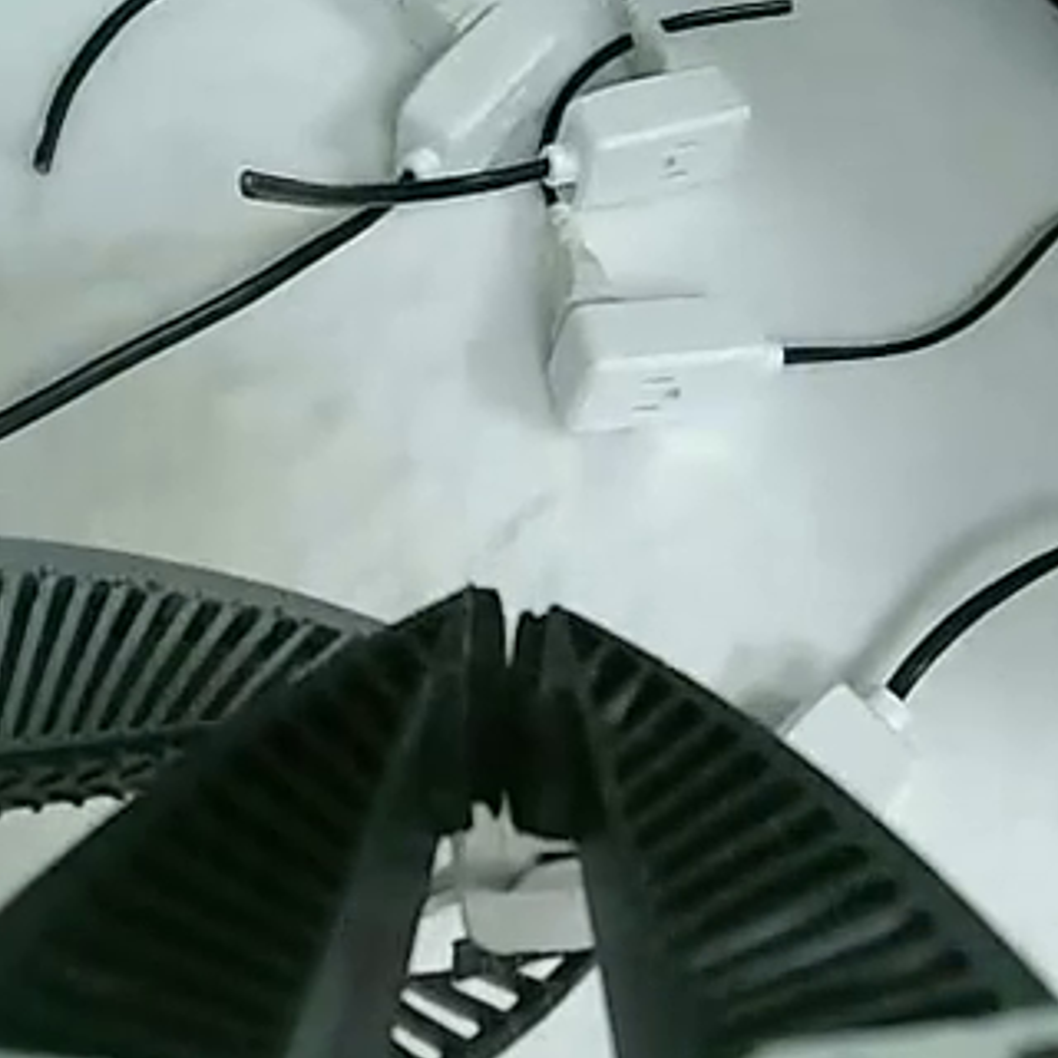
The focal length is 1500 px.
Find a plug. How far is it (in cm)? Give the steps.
Location: (659, 137)
Edge pixels: (554, 161), (749, 112)
Apparent size = √((749 - 554)² + (161 - 112)²) = 201 px
True size ≈ 5.5 cm
Distance = focal length × true size / apparent size = 1500 × 5.5 / 201 = 41.0 cm
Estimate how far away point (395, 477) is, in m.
0.36
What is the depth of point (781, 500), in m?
0.38
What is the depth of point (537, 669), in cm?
12.8
